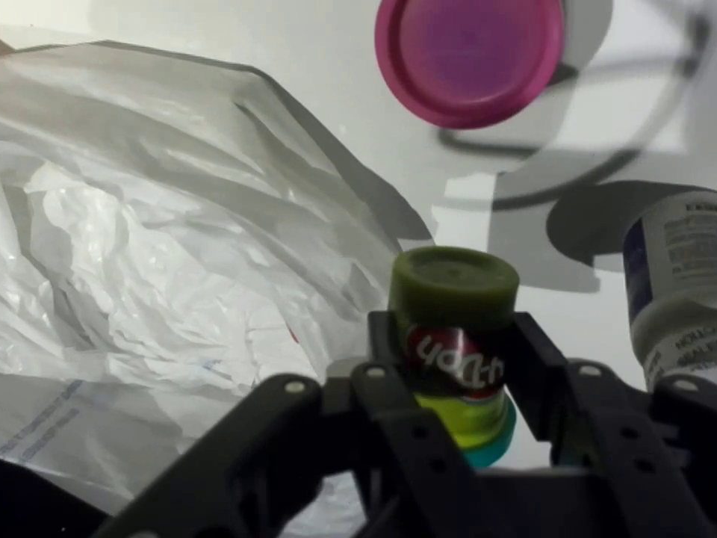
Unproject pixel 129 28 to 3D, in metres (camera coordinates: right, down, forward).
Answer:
(-0.101, -0.106, 0.242)

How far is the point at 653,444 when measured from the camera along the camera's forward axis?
0.310 feet

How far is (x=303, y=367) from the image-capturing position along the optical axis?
356 millimetres

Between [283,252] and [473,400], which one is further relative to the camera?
[283,252]

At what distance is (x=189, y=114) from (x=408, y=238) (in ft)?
0.392

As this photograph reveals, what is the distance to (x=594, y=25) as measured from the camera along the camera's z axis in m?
0.190

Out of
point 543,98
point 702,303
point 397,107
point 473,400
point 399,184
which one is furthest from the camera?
point 399,184

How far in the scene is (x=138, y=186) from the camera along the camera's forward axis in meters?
0.221

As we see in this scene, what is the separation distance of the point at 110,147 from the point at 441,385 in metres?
0.157

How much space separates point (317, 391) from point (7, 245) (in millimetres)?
269

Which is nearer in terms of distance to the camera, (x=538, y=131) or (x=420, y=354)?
(x=420, y=354)

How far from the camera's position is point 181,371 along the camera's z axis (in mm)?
412

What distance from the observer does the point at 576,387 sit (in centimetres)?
12.1

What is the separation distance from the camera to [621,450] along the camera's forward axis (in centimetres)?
9.3

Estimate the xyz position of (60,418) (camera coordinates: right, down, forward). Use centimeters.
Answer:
(-20.6, 10.3, 37.5)

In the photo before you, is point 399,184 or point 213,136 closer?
point 213,136

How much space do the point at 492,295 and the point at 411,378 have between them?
0.104ft

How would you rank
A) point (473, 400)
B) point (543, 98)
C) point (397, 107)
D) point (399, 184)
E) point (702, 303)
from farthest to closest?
point (399, 184)
point (397, 107)
point (543, 98)
point (702, 303)
point (473, 400)

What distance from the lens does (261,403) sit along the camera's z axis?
112mm

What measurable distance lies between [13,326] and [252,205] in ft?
0.790

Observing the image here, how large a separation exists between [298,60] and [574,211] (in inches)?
5.31

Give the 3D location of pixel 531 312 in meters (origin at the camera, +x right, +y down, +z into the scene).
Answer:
(0.090, 0.023, 0.287)

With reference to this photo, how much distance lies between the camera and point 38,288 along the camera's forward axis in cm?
33.8
